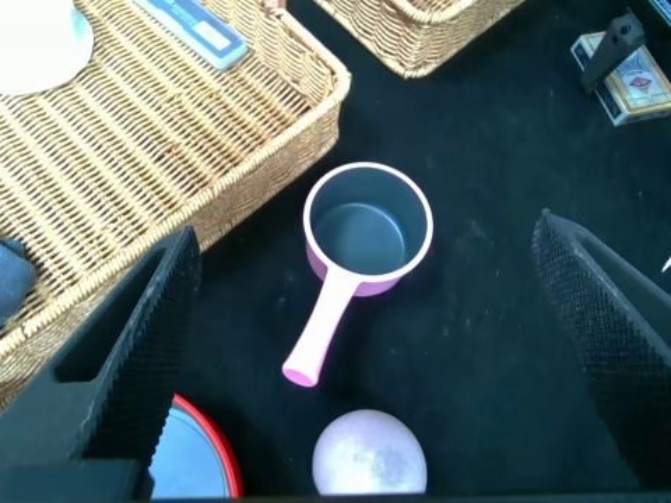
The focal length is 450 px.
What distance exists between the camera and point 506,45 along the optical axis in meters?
0.441

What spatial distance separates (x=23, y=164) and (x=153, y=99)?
10.9cm

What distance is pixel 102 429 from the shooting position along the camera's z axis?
0.228ft

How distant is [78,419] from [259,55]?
37.6 cm

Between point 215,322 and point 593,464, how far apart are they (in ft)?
0.908

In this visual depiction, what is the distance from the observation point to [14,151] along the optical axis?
338 mm

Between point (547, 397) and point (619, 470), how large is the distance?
0.214ft

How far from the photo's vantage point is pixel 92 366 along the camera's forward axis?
81 mm

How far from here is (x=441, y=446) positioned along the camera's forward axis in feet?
0.983

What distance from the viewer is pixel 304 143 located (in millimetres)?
328

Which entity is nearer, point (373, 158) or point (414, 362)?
point (414, 362)

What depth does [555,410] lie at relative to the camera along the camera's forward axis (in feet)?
1.040

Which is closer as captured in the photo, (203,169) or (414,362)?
(414,362)

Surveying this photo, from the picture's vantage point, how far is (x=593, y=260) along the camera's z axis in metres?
0.097

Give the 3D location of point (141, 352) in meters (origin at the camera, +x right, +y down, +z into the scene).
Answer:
(-0.037, 0.019, 0.085)

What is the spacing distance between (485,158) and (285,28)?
0.195 metres

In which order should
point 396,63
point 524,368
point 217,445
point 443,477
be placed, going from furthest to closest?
point 396,63, point 524,368, point 443,477, point 217,445

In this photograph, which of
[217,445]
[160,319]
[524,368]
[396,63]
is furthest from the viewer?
[396,63]

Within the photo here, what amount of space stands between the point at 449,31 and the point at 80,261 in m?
0.350

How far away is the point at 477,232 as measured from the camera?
1.187ft

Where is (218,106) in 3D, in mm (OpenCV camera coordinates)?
(-97, -120, 372)

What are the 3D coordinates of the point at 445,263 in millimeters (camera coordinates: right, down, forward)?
(84, 9, 348)
